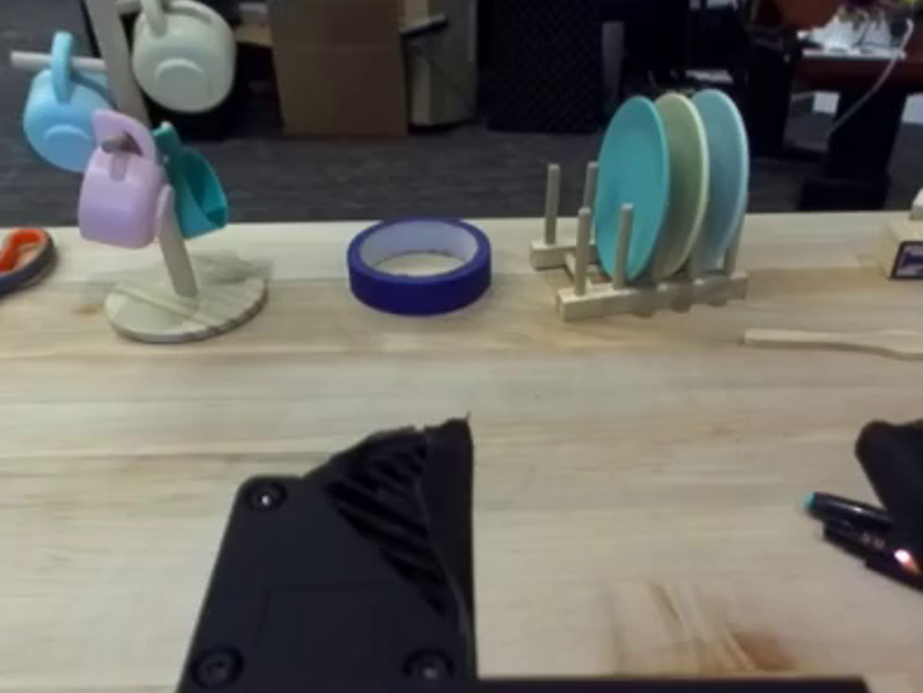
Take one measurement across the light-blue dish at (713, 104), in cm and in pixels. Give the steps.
Physical span ≈ 9.9 cm
Edges: (719, 92), (722, 256)
Span in the image = √((722 - 719)² + (256 - 92)²) = 164 px
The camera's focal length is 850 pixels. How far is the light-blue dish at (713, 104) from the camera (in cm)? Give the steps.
Depth = focal length × physical span / span in the image = 850 × 9.9 / 164 = 51.3 cm
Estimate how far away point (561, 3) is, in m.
2.96
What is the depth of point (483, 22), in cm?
321.9
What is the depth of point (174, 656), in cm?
34.4
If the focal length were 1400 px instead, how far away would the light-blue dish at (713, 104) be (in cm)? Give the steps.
Depth = focal length × physical span / span in the image = 1400 × 9.9 / 164 = 84.5 cm
